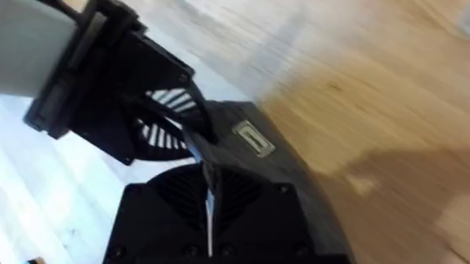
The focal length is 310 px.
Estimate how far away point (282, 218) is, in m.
0.125
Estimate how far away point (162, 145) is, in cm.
23.3
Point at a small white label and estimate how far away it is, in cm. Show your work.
Position in the image: (245, 129)
Opposite edges: (239, 124), (268, 154)
Size in the image = √((268 − 239)² + (154 − 124)²) = 42 px
Actual size ≈ 3.5 cm
Depth = focal length × actual size ÷ size in the image = 310 × 3.5 ÷ 42 = 25.8 cm
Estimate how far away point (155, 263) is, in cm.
10.3
